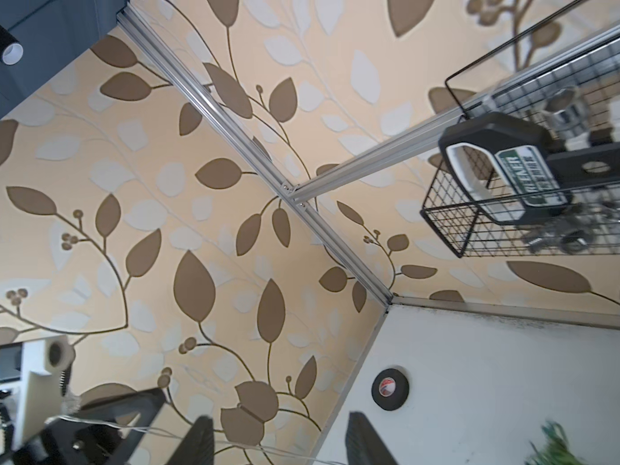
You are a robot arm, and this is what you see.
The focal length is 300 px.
Q: How wide is the black tape roll located at column 389, row 388 from the gripper's point of view, in inches? Use a full sentence.
A: The span of the black tape roll located at column 389, row 388 from edge to edge is 3.3 in.
